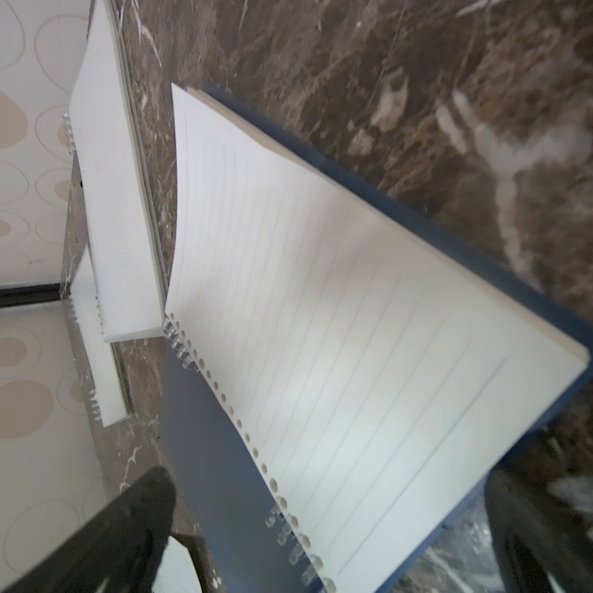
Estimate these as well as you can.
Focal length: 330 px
Give the two-axis move, ignoring depth, that centers the gripper on the blue-covered notebook near (378,361). Measure in mm. -> right 17; up 17
Would the hand remain short of the blue-covered notebook near (378,361) following a 70 mm forward move along its axis? (Y/N) -> N
